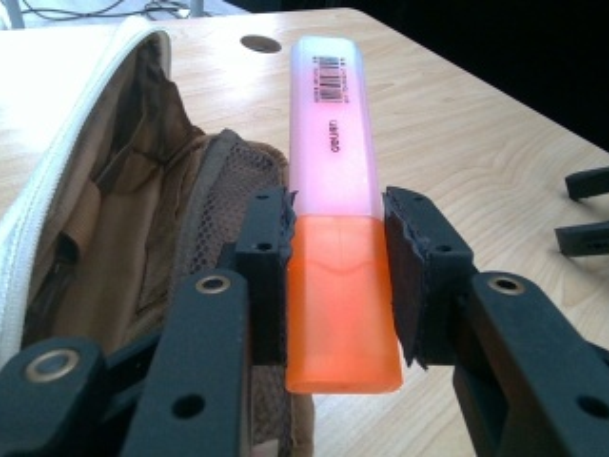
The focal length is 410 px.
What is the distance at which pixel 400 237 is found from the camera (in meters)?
0.092

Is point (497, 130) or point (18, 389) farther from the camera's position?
point (497, 130)

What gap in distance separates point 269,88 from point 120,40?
265mm

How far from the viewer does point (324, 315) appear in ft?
0.284

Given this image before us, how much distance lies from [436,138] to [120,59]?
1.105ft

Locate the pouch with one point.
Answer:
(96, 229)

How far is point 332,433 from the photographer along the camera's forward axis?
0.637ft

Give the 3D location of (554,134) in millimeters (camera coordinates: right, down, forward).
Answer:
(299, -112, 486)

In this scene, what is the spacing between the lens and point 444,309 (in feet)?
0.273

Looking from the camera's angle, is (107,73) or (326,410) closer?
(107,73)

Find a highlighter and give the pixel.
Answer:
(335,191)

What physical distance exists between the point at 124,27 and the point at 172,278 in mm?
121

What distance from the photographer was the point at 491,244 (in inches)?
12.50

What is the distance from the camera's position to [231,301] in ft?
0.232

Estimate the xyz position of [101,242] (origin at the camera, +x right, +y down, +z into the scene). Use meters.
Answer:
(-0.113, 0.008, 0.230)

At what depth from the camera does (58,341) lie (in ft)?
0.206

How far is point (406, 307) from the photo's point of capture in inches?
3.50

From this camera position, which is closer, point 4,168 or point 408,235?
point 408,235
